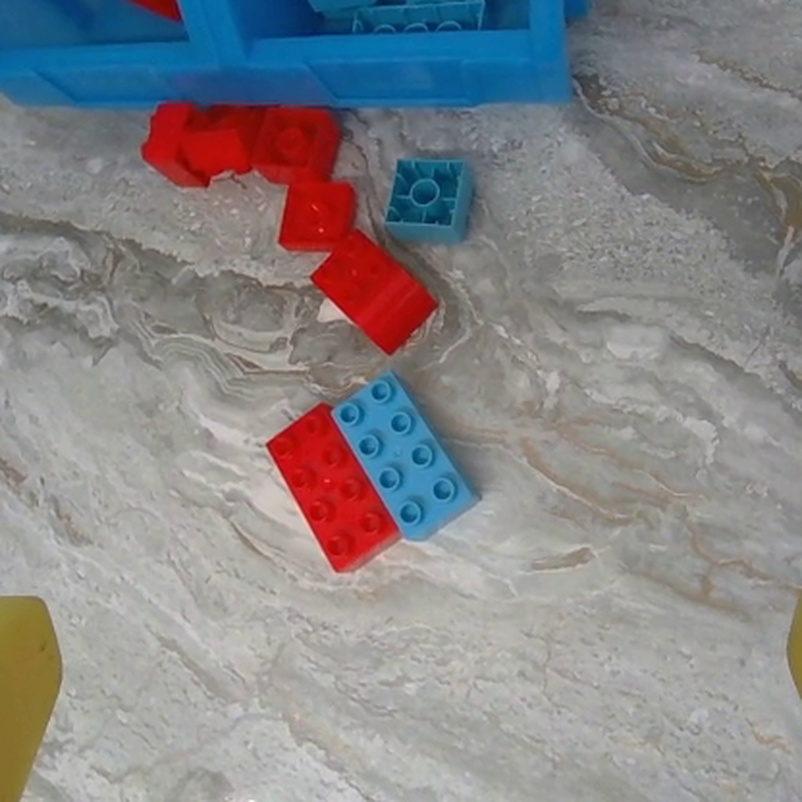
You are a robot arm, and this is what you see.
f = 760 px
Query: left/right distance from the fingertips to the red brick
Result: left 3.4 cm
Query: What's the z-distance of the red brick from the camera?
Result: 30.9 cm
